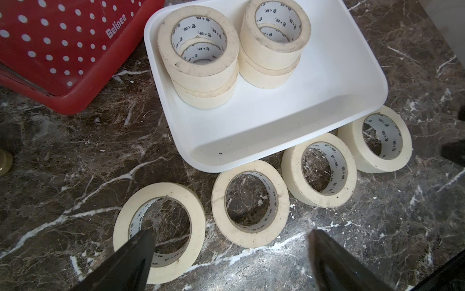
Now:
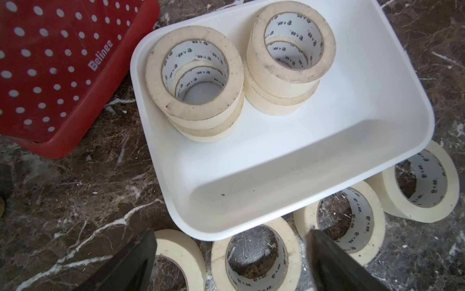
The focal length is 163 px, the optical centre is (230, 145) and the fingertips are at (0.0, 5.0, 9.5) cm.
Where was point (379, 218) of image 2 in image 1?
[352, 167]
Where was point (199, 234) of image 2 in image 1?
[205, 166]
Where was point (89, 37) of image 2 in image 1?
[109, 7]
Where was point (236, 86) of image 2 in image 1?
[233, 52]
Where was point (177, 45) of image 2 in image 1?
[184, 19]
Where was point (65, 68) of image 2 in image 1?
[88, 29]
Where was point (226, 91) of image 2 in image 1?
[225, 56]
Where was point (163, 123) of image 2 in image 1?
[169, 86]
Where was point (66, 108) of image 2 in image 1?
[84, 67]
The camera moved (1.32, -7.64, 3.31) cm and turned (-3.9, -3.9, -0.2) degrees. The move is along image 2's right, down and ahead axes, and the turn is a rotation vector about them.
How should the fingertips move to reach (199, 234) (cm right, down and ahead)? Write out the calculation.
Same point in image 1: (205, 166)
Lens distortion: small
With the camera's turn undone = (205, 166) rotated by (3.9, 3.9, 0.2) degrees = (216, 155)
Parallax in y = 155 - 234 = -79 px
Pixels from centre = 155 - 145 = 10 px
Depth = (focal length · move down - pixels from centre · move ahead) / parallax = (163 · (-7.64) - 10 · 3.31) / (-79) = (-1245.32 - 33.1) / (-79) = -1278.42 / (-79) = 16.2 cm
Right of the camera ≈ -3.1 cm
Down from the camera ≈ 8.3 cm
Offset = (right, down, depth) - fingertips = (-3.1, 8.3, 16.2) - (0.0, 5.0, 9.5) = (-3.1, 3.3, 6.7) cm
Would the fingertips close on that exact spot? no
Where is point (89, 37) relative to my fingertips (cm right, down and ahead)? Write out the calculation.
Same point in image 1: (109, 7)
Lens distortion: small, but non-square pixels can throw off triangulation
Estimated depth ≈ 19.1 cm
Right of the camera ≈ -16.6 cm
Down from the camera ≈ -11.9 cm
Offset = (right, down, depth) - fingertips = (-16.6, -11.9, 19.1) - (0.0, 5.0, 9.5) = (-16.6, -16.9, 9.6) cm
Would the fingertips close on that exact spot? no
